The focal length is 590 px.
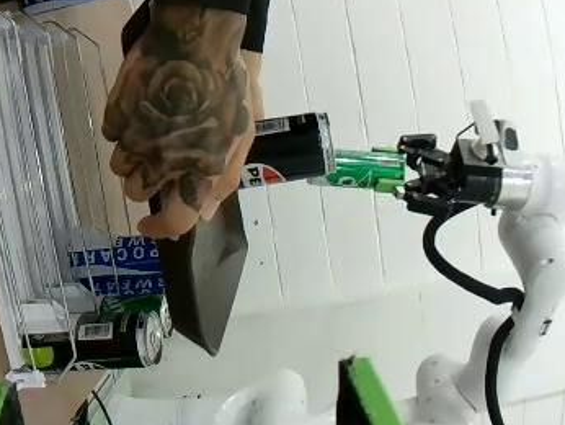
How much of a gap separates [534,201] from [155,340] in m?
0.56

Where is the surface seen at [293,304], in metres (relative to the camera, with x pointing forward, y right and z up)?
(2.155, 0.043, -0.337)

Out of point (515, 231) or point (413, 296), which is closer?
point (515, 231)

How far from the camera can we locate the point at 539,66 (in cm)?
199.9

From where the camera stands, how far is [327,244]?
211.5 centimetres

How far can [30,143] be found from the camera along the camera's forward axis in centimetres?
62.4

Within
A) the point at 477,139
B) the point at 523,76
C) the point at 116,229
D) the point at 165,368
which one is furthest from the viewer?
the point at 165,368

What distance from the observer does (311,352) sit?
7.094ft

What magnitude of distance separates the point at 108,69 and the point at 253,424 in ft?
2.24

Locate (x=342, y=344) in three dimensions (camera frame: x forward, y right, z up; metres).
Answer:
(2.151, 0.227, -0.483)

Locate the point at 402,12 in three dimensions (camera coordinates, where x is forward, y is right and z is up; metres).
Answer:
(1.992, 0.438, 0.698)

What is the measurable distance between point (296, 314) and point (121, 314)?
1636mm

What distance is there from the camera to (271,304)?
2.15 metres

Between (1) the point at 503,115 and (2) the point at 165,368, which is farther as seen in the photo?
(2) the point at 165,368

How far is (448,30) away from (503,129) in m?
1.36

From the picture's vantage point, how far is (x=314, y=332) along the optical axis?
2.15 meters

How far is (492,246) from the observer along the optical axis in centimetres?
206.9

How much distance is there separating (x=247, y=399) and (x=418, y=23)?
4.811 ft

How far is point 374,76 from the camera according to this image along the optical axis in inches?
80.09

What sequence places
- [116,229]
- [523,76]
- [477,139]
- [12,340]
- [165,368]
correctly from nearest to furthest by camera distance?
1. [12,340]
2. [477,139]
3. [116,229]
4. [523,76]
5. [165,368]

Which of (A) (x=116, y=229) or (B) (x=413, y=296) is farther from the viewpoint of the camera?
(B) (x=413, y=296)

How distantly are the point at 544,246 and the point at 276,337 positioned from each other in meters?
1.49

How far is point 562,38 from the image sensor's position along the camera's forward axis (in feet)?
6.51
